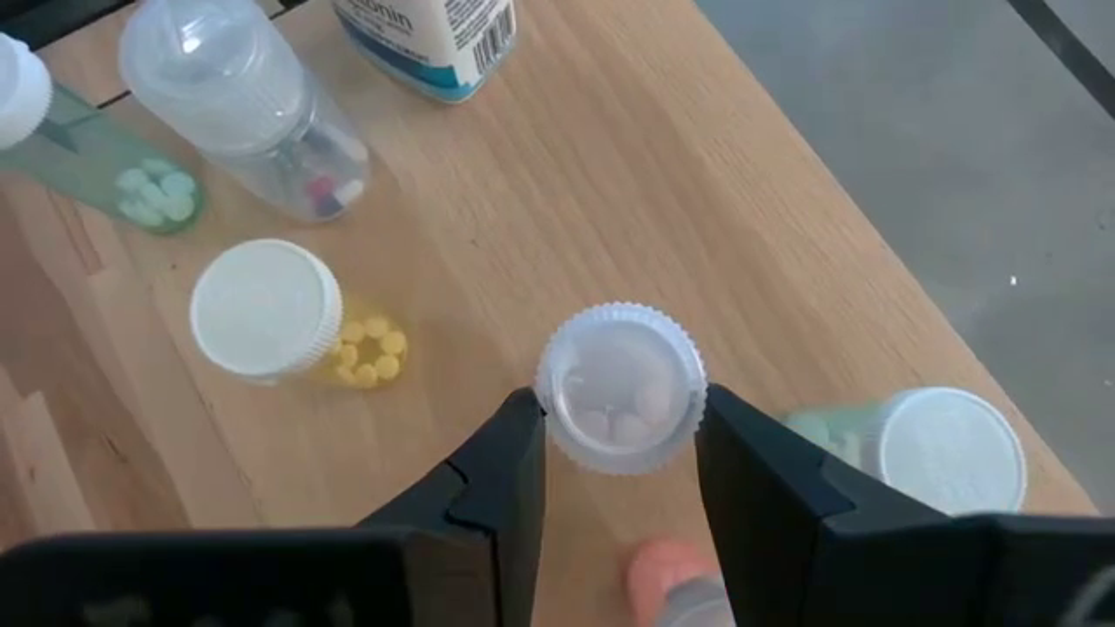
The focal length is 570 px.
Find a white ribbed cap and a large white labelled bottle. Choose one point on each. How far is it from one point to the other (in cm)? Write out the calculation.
White ribbed cap: pixel (621, 387), depth ≈ 9.9 cm
Large white labelled bottle: pixel (429, 32), depth ≈ 14.9 cm
Offset in the image plane ≈ 9.9 cm
Depth offset = 14.9 - 9.9 = 5.0 cm
Total distance = sqrt(offset in the image plane^2 + depth offset^2) = sqrt(9.9^2 + 5.0^2) = 11.1 cm
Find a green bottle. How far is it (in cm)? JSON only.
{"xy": [922, 448], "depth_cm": 10.0}
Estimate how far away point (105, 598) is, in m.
0.036
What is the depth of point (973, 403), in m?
0.102
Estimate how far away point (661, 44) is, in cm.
18.9
